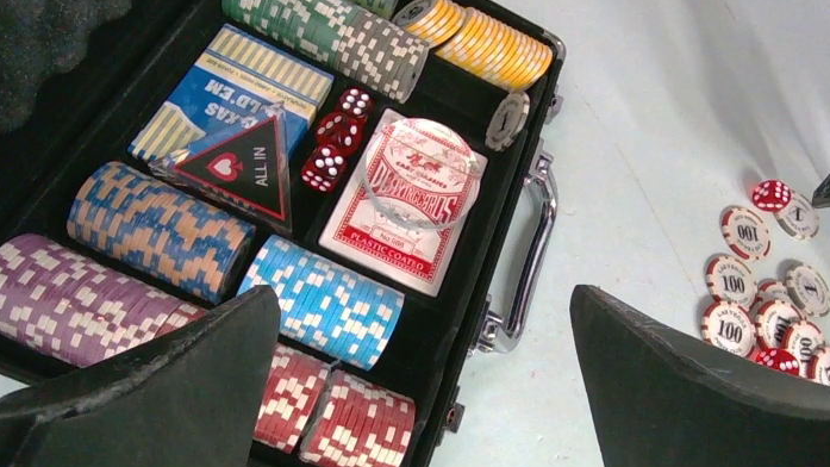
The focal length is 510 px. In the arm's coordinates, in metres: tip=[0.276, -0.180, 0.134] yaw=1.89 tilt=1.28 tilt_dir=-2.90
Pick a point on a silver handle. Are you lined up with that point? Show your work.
Silver handle: pixel (499, 334)
Going straight down, the gripper lands at: (370, 346)
Offset right in the picture ≈ 0.067 m
Offset up in the picture ≈ 0.013 m
Picture right, in the arm's axes = (cos(yaw), sin(yaw)) = (cos(1.89), sin(1.89)) = (-0.314, 0.949)
Picture up, in the arm's axes = (-sin(yaw), cos(yaw)) = (-0.949, -0.314)
Move = offset right × picture right + offset up × picture up = 0.067 × (-0.314, 0.949) + 0.013 × (-0.949, -0.314) = (-0.033, 0.060) m
New position = tip + move = (0.276, -0.180) + (-0.033, 0.060) = (0.243, -0.120) m
Distance to move = √((-0.033)² + 0.060²) = 0.068 m
Lined up (within 0.02 m)? 0.068 ≥ 0.02, so no
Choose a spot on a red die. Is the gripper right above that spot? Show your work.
Red die: pixel (772, 193)
Going straight down, the gripper lands at: (370, 346)
Offset right in the picture ≈ 0.292 m
Offset up in the picture ≈ 0.128 m
Picture right, in the arm's axes = (cos(yaw), sin(yaw)) = (cos(1.89), sin(1.89)) = (-0.314, 0.949)
Picture up, in the arm's axes = (-sin(yaw), cos(yaw)) = (-0.949, -0.314)
Move = offset right × picture right + offset up × picture up = 0.292 × (-0.314, 0.949) + 0.128 × (-0.949, -0.314) = (-0.213, 0.237) m
New position = tip + move = (0.276, -0.180) + (-0.213, 0.237) = (0.063, 0.057) m
Distance to move = √((-0.213)² + 0.237²) = 0.319 m
Lined up (within 0.02 m)? 0.319 ≥ 0.02, so no
